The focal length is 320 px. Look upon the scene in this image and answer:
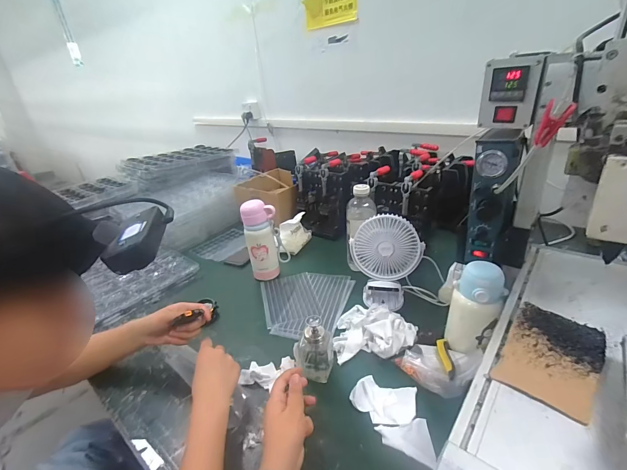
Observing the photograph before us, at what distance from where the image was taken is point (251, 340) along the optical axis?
664 millimetres

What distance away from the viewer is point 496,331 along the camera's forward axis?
0.458 m

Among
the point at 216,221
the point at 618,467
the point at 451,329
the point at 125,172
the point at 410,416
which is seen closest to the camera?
the point at 618,467

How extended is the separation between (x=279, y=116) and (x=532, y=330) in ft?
4.974

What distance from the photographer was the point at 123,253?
32.1cm

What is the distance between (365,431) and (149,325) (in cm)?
40.2

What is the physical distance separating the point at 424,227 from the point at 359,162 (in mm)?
346

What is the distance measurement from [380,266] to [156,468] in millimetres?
531

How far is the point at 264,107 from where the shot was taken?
1.655m

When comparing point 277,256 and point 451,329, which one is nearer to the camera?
point 451,329

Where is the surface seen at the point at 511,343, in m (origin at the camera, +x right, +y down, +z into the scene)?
(0.263, 0.144, 0.420)

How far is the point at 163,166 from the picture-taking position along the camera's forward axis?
128.7 cm

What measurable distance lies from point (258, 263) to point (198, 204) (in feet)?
1.480

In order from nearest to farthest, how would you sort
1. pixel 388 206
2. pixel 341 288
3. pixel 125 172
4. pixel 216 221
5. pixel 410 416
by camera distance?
pixel 410 416
pixel 341 288
pixel 388 206
pixel 216 221
pixel 125 172

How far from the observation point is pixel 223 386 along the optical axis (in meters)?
0.475

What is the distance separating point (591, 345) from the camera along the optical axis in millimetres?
398

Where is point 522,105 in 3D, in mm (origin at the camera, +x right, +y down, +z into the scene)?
(320, -199, 484)

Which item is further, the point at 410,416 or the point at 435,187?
the point at 435,187

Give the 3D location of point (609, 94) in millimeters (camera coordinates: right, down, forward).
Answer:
(347, -165, 371)

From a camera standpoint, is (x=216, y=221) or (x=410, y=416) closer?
(x=410, y=416)

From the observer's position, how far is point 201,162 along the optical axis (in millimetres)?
1393

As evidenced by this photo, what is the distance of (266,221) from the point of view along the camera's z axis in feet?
2.627

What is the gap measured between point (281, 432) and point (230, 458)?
113 mm
